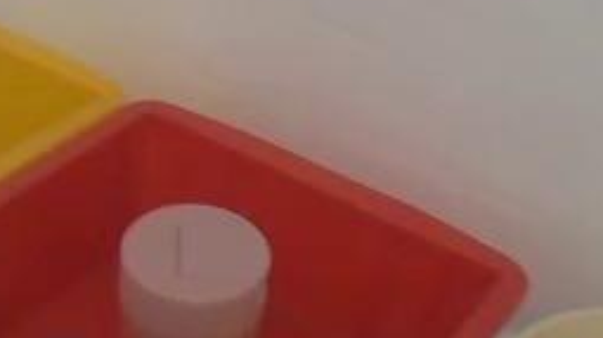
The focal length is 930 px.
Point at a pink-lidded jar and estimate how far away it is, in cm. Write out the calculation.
Location: (195, 263)
Edge pixels: (126, 326), (256, 326)
Apparent span = 256 - 126 = 130 px
True span ≈ 4.2 cm
Distance = focal length × true span / apparent span = 930 × 4.2 / 130 = 30.0 cm
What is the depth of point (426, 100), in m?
0.387
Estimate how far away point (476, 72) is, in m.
0.369
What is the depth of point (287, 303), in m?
0.391
